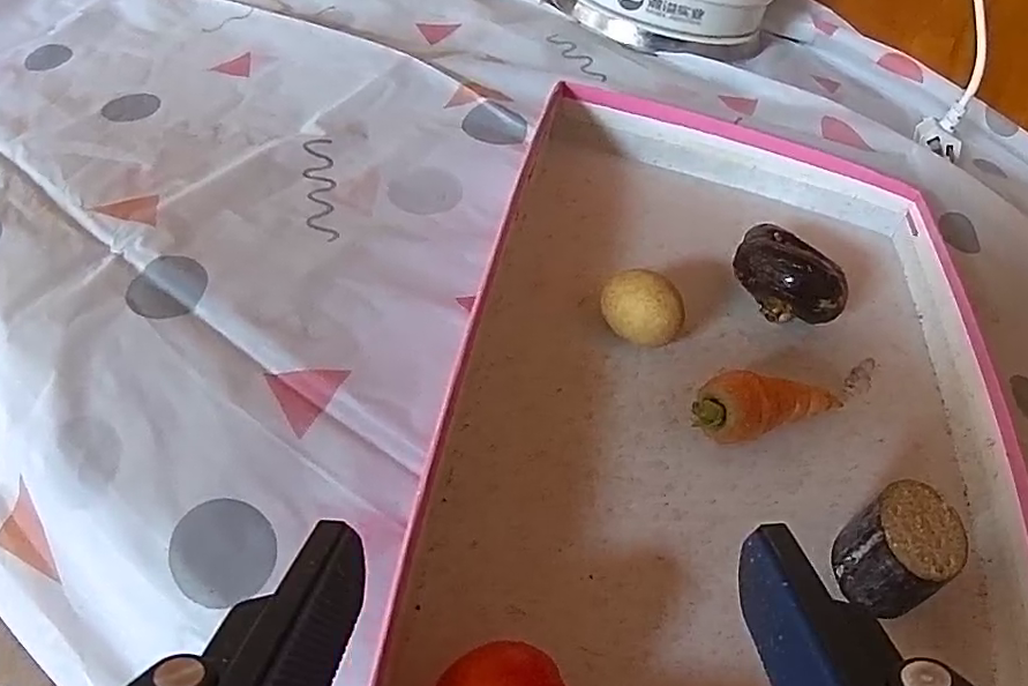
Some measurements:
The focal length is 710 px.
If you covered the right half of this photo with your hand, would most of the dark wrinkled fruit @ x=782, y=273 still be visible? No.
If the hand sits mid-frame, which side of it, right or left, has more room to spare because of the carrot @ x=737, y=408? Left.
